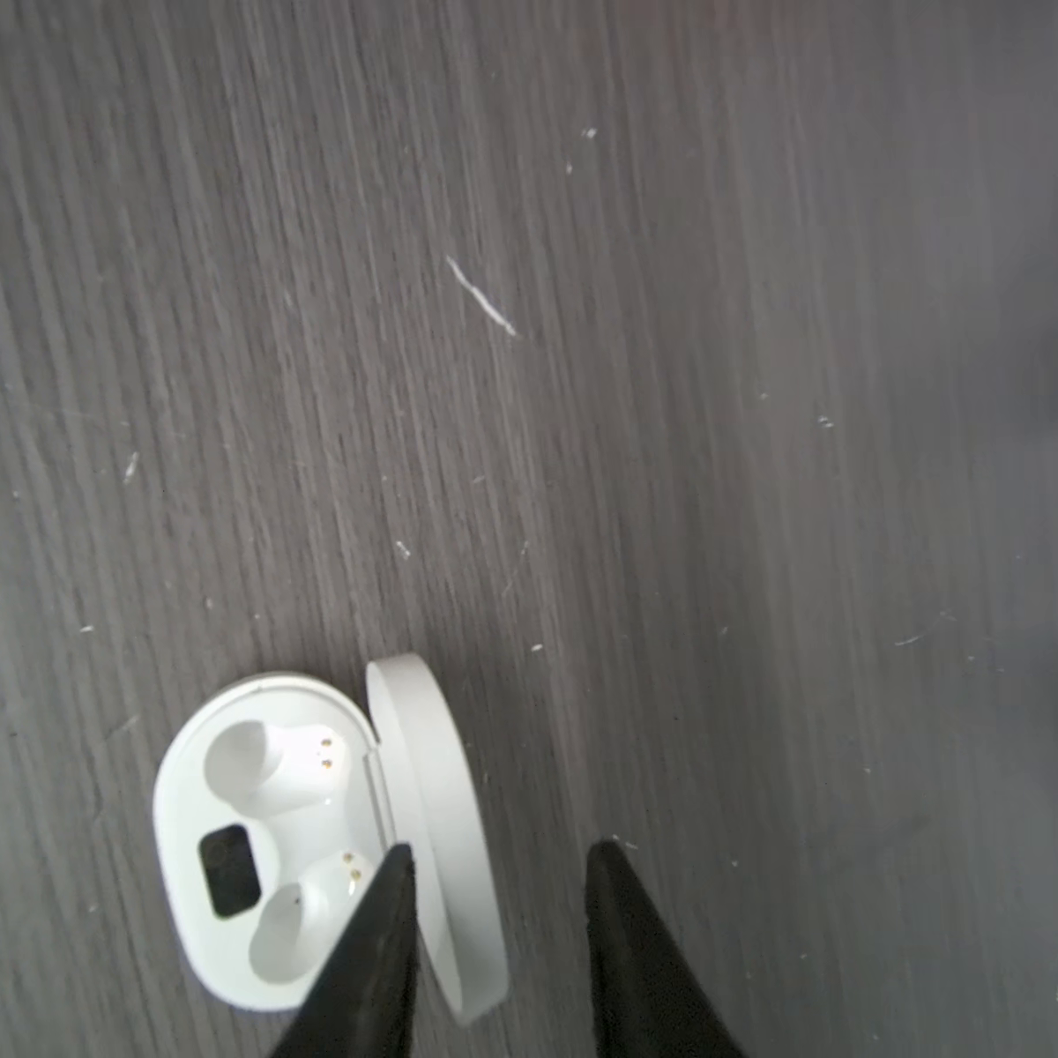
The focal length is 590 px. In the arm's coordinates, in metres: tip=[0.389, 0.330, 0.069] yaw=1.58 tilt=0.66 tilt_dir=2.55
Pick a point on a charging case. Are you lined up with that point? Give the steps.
Charging case: pixel (289, 799)
Going straight down, the gripper lands at: (502, 872)
Error right in the picture ≈ -0.030 m
Error up in the picture ≈ 0.005 m
Picture right, in the arm's axes = (cos(yaw), sin(yaw)) = (cos(1.58), sin(1.58)) = (-0.009, 1.000)
Picture up, in the arm's axes = (-sin(yaw), cos(yaw)) = (-1.000, -0.009)
Move = error right * picture right + error up * picture up = -0.030 * (-0.009, 1.000) + 0.005 * (-1.000, -0.009) = (-0.005, -0.030) m
New position = tip + move = (0.389, 0.330) + (-0.005, -0.030) = (0.384, 0.300) m
Distance to move = sqrt((-0.005)^2 + (-0.030)^2) = 0.030 m
Lined up (within 0.02 m)? 0.030 >= 0.02, so no
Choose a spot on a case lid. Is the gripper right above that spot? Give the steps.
Case lid: pixel (424, 765)
Going straight down, the gripper lands at: (502, 872)
Error right in the picture ≈ -0.013 m
Error up in the picture ≈ 0.017 m
Picture right, in the arm's axes = (cos(yaw), sin(yaw)) = (cos(1.58), sin(1.58)) = (-0.009, 1.000)
Picture up, in the arm's axes = (-sin(yaw), cos(yaw)) = (-1.000, -0.009)
Move = error right * picture right + error up * picture up = -0.013 * (-0.009, 1.000) + 0.017 * (-1.000, -0.009) = (-0.017, -0.013) m
New position = tip + move = (0.389, 0.330) + (-0.017, -0.013) = (0.372, 0.317) m
Distance to move = sqrt((-0.017)^2 + (-0.013)^2) = 0.021 m
Lined up (within 0.02 m)? 0.021 >= 0.02, so no
